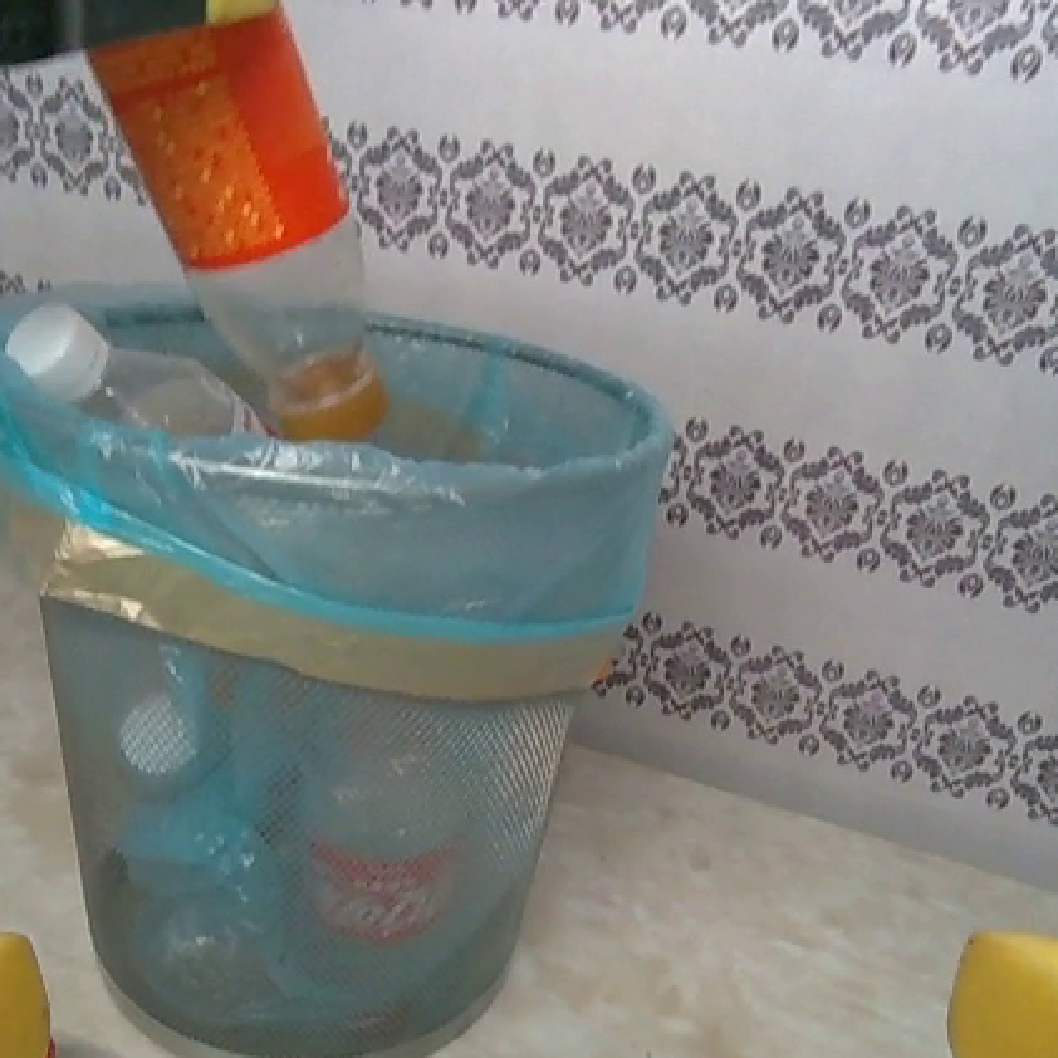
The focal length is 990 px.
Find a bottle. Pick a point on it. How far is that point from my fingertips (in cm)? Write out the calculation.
Where the fingertips would meet: at (499, 982), depth: about 9.3 cm
Bottle: at (217, 114), depth: about 26.7 cm
Ahead = object depth - fingertip depth = 26.7 - 9.3 = 17.4 cm
Right of the fingertips: about -7.6 cm
Down from the fingertips: about -17.0 cm
Distance = sqrt(ahead^2 + right^2 + down^2) = sqrt(17.4^2 + (-7.6)^2 + (-17.0)^2) = 25.5 cm
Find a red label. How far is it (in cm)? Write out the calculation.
Pixel: (373, 900)
Opposite edges: (316, 891), (446, 896)
Size in the image = sqrt((446 - 316)^2 + (896 - 891)^2) = 130 px
Real size: about 5.1 cm
Distance from the camera = focal length * real size / size in the image = 990 * 5.1 / 130 = 38.8 cm
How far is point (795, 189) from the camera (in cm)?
53.8
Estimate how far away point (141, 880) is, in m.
0.37
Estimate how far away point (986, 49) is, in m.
0.49
